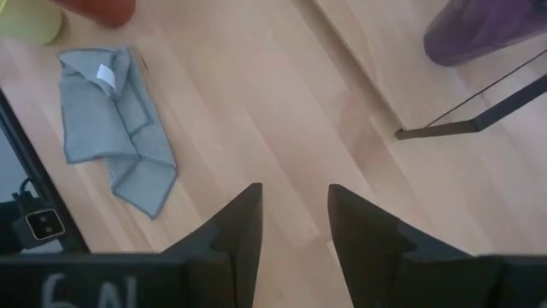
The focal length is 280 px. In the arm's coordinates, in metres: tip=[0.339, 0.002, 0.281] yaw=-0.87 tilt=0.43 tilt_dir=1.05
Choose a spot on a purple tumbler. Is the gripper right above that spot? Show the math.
Purple tumbler: pixel (477, 26)
Going straight down, the gripper lands at: (310, 176)
Offset right in the image ~ 0.146 m
Offset up in the image ~ 0.134 m
Image right, in the arm's axes = (cos(yaw), sin(yaw)) = (cos(-0.87), sin(-0.87)) = (0.645, -0.764)
Image up, in the arm's axes = (-sin(yaw), cos(yaw)) = (0.764, 0.645)
Move = offset right * image right + offset up * image up = 0.146 * (0.645, -0.764) + 0.134 * (0.764, 0.645) = (0.197, -0.025) m
Target = tip + move = (0.339, 0.002) + (0.197, -0.025) = (0.536, -0.023) m
Distance to move = sqrt(0.197**2 + (-0.025)**2) = 0.199 m
Lined up (within 0.02 m)? 0.199 >= 0.02, so no
